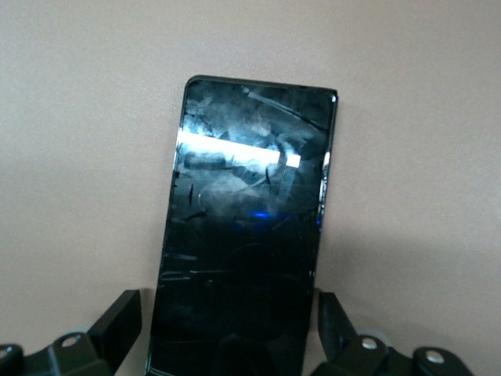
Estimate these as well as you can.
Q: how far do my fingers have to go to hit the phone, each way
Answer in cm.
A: 0.8 cm to the right, 4.1 cm up, 2.0 cm back
